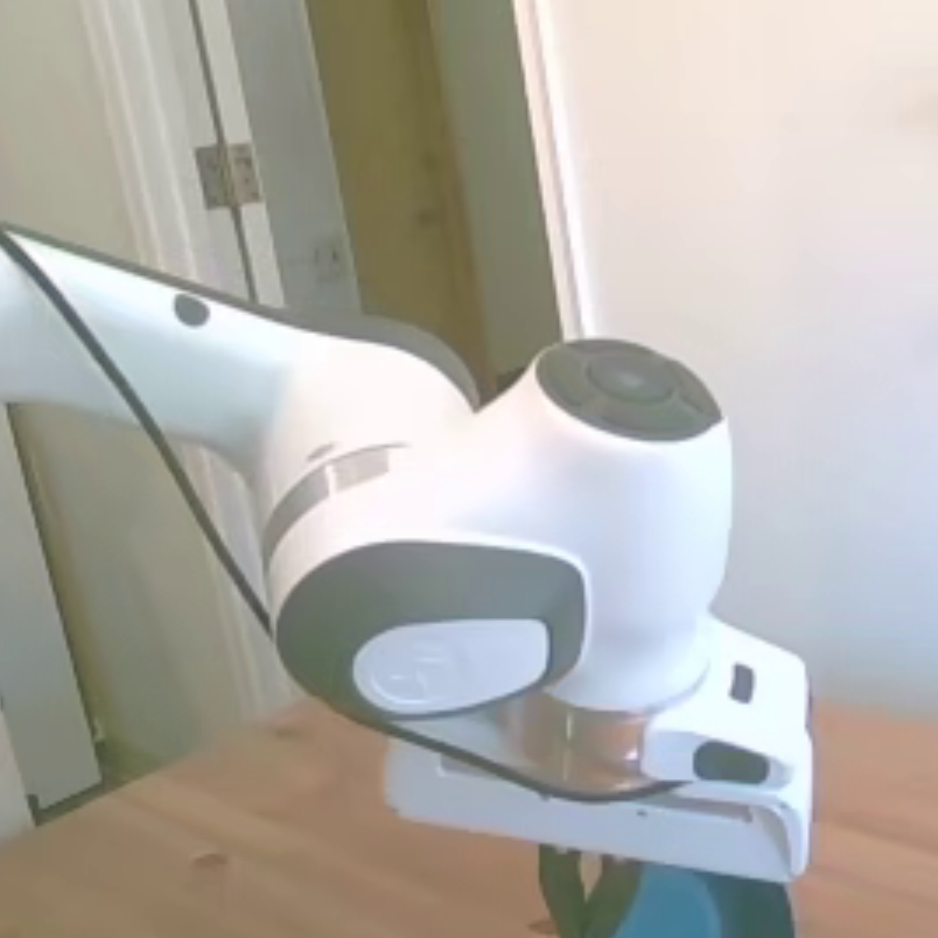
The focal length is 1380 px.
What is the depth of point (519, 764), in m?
0.61
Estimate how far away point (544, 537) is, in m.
0.48
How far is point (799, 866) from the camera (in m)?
0.61
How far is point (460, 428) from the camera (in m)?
0.49
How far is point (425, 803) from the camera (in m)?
0.63
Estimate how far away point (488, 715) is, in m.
0.60
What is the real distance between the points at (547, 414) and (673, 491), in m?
0.05
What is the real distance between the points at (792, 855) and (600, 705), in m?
0.13
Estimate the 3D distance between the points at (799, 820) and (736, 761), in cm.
5.1
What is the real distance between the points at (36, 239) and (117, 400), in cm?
6.6
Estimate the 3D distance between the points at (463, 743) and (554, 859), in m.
0.09
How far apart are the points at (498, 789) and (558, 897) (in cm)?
8.5
